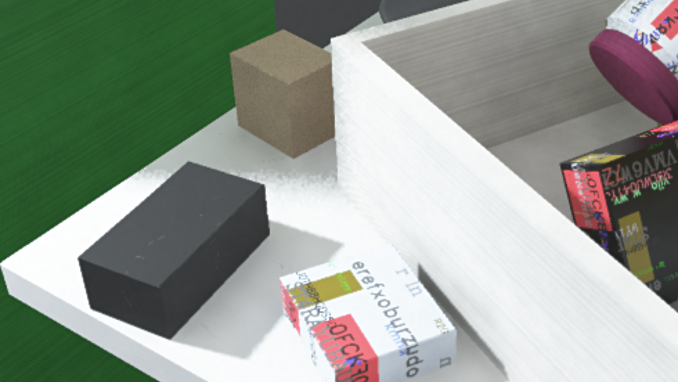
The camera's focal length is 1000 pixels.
What's the spatial distance between the box at (175,248) and point (551,195)?

The box at (175,248) and point (551,195) are 261 millimetres apart.

is the box at (175,248) more distant from the lens than point (198,26)

no

Checking: how far is point (534,306) from my camera right now?

Point (534,306) appears at a camera distance of 502 millimetres.

What's the distance to point (551,195) from the camera position?

The range from the camera to point (551,195) is 682 millimetres.

Point (435,162) or point (502,36): which one is nearer the camera?

Between point (435,162) and point (502,36), the one that comes first in depth is point (435,162).

